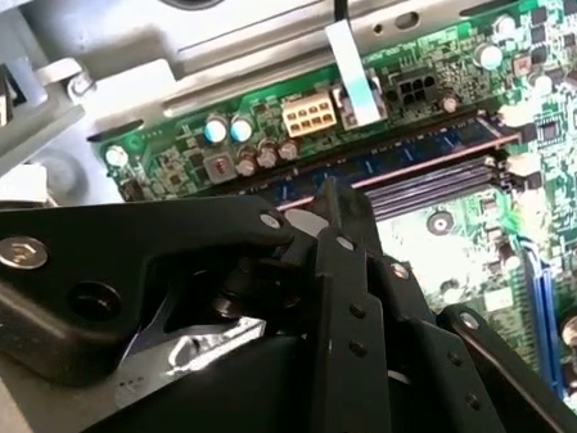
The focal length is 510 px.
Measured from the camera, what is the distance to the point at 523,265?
0.232 metres

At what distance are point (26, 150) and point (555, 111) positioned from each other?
0.634ft

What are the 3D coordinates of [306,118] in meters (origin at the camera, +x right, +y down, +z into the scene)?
(0.007, -0.036, 0.189)

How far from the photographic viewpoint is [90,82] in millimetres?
175

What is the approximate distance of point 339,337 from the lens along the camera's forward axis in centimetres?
8.1

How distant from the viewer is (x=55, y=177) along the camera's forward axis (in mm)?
225

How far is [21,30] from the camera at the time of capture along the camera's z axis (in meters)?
0.186

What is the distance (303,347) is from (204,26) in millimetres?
153

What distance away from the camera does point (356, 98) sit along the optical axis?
177 millimetres

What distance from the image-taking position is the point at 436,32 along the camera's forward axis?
7.34 inches

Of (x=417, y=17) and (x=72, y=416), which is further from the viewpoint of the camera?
(x=417, y=17)

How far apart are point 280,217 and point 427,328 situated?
0.044 m

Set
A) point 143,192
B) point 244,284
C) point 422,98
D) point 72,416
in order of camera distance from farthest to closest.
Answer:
point 143,192 > point 422,98 > point 244,284 > point 72,416

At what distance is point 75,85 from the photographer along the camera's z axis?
0.569ft

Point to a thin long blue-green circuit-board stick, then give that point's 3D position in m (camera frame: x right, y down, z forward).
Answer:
(411, 153), at (0.045, -0.023, 0.182)

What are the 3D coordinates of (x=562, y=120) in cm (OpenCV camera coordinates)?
(11.2, -4.0, 20.1)

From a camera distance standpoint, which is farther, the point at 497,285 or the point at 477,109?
the point at 497,285
